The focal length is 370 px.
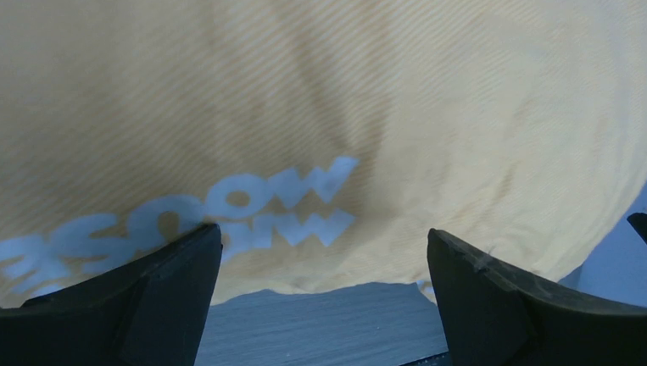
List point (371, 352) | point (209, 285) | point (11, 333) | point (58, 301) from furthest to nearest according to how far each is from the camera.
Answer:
point (371, 352) → point (209, 285) → point (58, 301) → point (11, 333)

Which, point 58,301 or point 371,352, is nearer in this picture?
point 58,301

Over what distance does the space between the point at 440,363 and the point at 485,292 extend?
1.557 ft

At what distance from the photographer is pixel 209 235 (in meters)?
0.131

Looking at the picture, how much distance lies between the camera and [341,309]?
0.375 meters

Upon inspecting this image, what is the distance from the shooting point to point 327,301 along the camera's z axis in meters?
0.364

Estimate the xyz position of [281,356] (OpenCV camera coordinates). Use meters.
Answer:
(-0.039, 0.165, 0.345)

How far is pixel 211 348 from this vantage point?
0.305 meters

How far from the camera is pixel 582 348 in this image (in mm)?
57

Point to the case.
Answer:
(326,109)

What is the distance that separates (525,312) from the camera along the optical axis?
2.89 inches

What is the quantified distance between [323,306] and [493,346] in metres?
0.289

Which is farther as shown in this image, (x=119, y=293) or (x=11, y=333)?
(x=119, y=293)

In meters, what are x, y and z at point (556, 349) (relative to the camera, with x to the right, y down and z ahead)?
(0.042, 0.030, 0.064)

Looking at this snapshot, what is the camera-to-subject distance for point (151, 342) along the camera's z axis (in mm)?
90

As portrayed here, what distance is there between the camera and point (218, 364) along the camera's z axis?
31.1 cm

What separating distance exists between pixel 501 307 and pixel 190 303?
89mm
